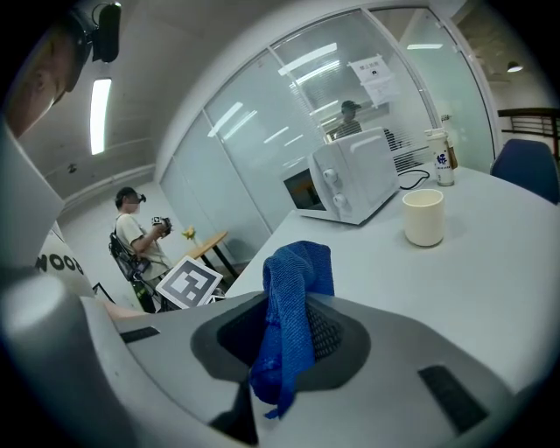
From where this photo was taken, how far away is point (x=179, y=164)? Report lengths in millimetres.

1831 mm

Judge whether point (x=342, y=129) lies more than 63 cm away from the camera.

yes

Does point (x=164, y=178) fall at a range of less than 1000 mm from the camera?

no

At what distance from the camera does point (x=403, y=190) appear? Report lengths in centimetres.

39.0 cm

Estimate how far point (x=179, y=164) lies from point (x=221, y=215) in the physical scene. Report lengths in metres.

1.221 m

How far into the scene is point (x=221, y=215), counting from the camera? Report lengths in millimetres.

1965 mm

